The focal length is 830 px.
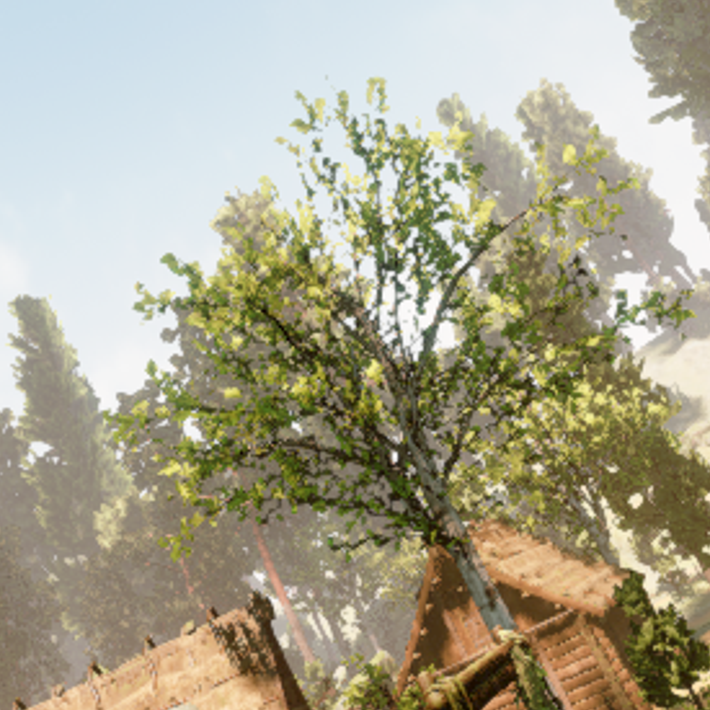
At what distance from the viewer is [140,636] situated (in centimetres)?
7926

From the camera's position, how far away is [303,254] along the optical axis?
2074 centimetres

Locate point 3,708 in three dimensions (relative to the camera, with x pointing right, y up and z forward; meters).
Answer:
(-30.17, -29.28, 72.46)

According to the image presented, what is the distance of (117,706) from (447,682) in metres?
16.7

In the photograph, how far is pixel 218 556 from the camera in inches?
3088

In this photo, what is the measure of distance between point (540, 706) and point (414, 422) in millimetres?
9055

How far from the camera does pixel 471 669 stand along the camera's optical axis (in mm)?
10604

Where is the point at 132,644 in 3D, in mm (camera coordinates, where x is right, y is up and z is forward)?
(-21228, -26243, 80010)

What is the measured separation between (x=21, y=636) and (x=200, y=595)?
16142 mm

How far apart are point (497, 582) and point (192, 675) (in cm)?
1328

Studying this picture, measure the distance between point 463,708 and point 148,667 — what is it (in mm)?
17053

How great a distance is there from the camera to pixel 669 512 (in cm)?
4369

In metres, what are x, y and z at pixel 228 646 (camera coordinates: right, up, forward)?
(-3.70, -7.92, 24.22)

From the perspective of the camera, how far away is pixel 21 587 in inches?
3121

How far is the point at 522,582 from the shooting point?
32266 mm

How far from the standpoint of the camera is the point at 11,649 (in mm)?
72316

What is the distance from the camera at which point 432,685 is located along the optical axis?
9.57m
